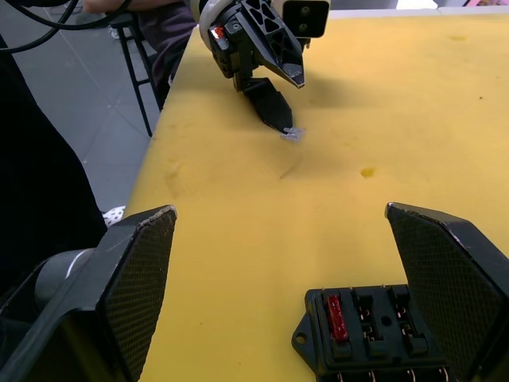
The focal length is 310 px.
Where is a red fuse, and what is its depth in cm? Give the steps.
Pixel: (336, 322)
Endpoints: (329, 296), (341, 341)
Span in pixels = √((341 - 329)² + (341 - 296)²) = 47 px
Real span ≈ 2.1 cm
Distance = focal length × real span / span in pixels = 310 × 2.1 / 47 = 13.9 cm
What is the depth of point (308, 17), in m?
0.29
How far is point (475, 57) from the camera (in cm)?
36.6
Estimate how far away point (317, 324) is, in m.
0.15
